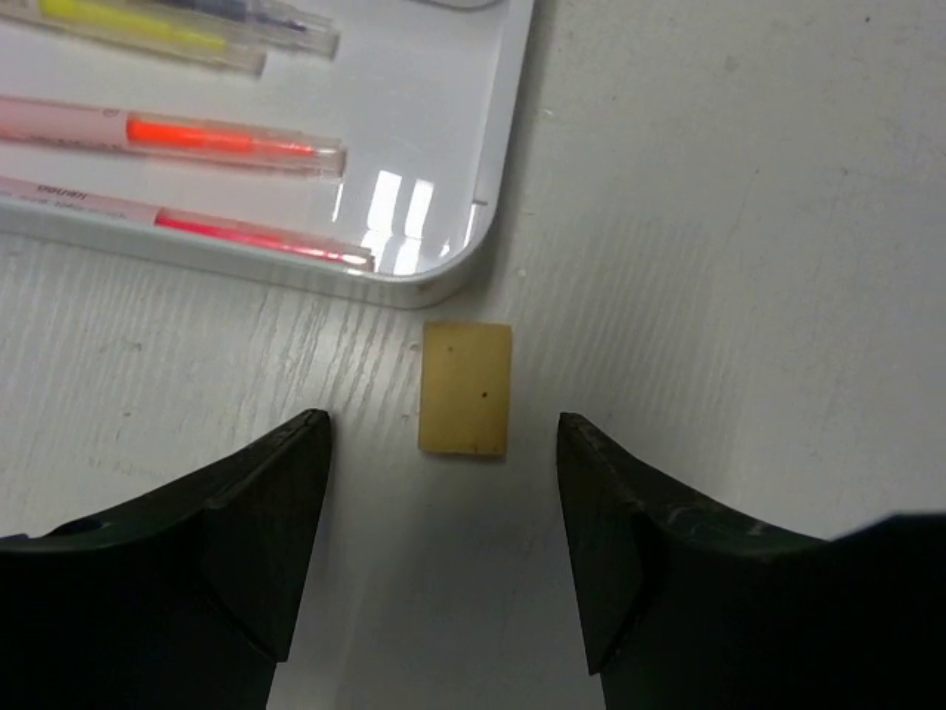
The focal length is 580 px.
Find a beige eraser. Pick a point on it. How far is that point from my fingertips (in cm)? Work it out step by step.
Where the fingertips would meet: pixel (441, 426), depth ≈ 14.9 cm
Beige eraser: pixel (466, 389), depth ≈ 14.2 cm
Forward = object depth − fingertip depth = 14.2 − 14.9 = -0.7 cm
Right of the fingertips ≈ 0.6 cm
Down from the fingertips ≈ -1.0 cm
Distance = √(forward² + right² + down²) = √((-0.7)² + 0.6² + (-1.0)²) = 1.4 cm
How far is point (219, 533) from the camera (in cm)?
8.3
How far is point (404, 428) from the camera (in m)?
0.15
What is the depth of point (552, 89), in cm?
15.8
